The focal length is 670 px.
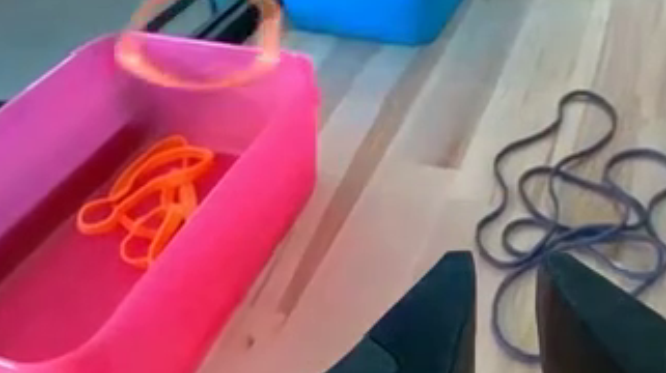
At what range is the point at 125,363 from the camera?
0.767ft

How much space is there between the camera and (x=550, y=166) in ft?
1.12

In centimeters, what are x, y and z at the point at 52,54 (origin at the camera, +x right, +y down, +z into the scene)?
(-89.8, -43.4, 236.8)

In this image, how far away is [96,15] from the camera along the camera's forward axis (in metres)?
2.56

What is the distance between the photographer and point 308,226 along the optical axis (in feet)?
1.10

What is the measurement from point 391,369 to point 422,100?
1.146ft

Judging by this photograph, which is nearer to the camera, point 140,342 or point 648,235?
point 140,342

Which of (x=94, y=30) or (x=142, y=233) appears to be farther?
(x=94, y=30)

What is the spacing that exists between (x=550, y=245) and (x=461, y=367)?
0.806ft

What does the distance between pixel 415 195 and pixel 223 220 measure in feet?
0.36

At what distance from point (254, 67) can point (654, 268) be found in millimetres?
214

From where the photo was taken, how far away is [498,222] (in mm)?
319

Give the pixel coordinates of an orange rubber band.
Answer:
(204, 3)

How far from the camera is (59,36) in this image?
2472 mm

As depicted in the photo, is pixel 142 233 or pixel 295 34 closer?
pixel 142 233

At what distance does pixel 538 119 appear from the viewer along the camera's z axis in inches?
14.84

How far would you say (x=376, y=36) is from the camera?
46.1cm

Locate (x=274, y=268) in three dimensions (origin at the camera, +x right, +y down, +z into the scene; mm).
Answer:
(-25, 37, 319)
